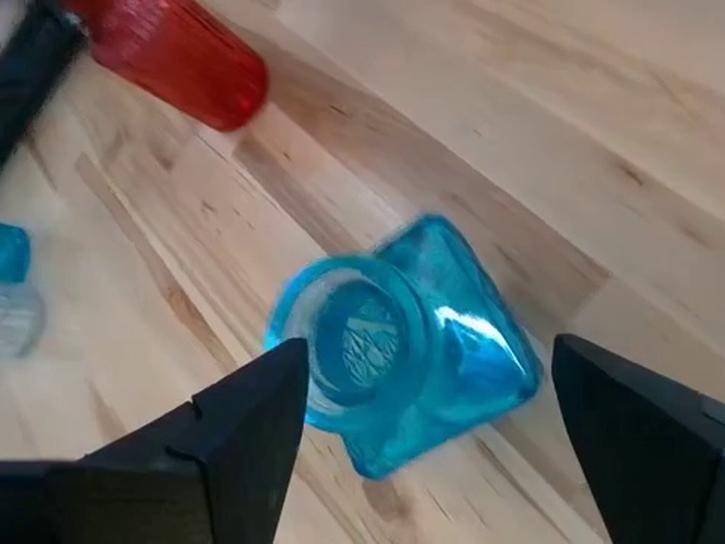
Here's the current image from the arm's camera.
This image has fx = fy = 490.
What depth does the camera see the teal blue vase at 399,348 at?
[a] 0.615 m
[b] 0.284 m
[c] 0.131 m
c
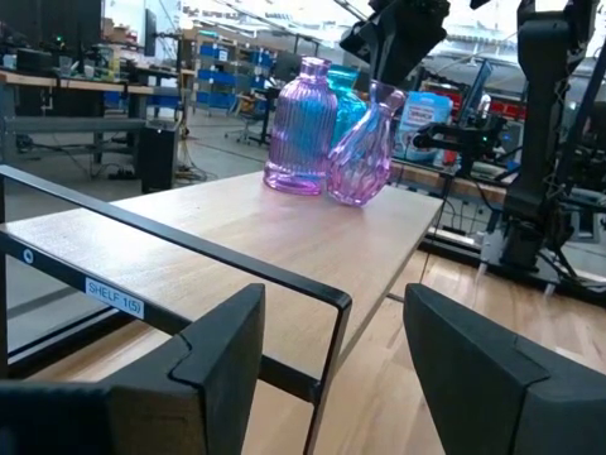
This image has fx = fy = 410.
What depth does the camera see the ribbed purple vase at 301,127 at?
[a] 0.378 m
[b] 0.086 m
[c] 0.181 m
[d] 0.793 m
a
